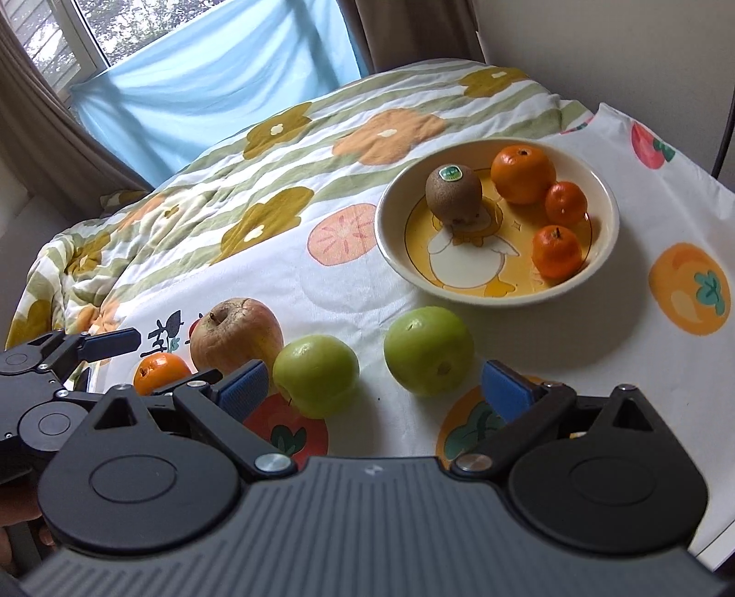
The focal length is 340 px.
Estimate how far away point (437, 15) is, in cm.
108.5
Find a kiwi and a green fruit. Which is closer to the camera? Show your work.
Kiwi: pixel (453, 185), depth ≈ 26.4 cm
Green fruit: pixel (427, 347), depth ≈ 18.2 cm
Depths: 18.2 < 26.4
Answer: green fruit
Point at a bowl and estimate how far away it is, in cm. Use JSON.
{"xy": [486, 266], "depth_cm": 24.9}
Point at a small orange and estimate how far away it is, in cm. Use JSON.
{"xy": [522, 172], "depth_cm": 24.7}
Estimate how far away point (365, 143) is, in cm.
80.6
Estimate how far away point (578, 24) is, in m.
0.604
